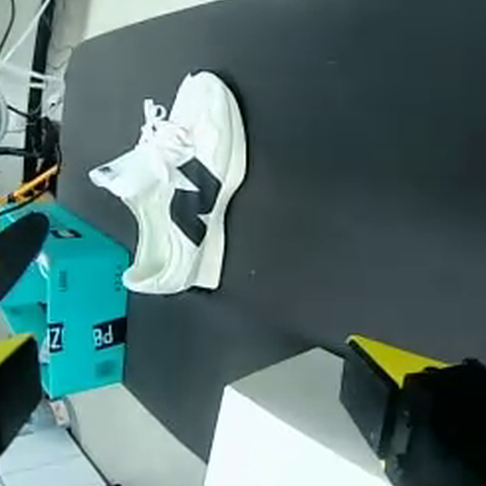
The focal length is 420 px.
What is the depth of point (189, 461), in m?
1.861
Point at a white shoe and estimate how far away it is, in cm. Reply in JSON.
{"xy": [179, 181], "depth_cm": 49.4}
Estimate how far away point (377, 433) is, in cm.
7.9
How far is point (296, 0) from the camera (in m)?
0.441
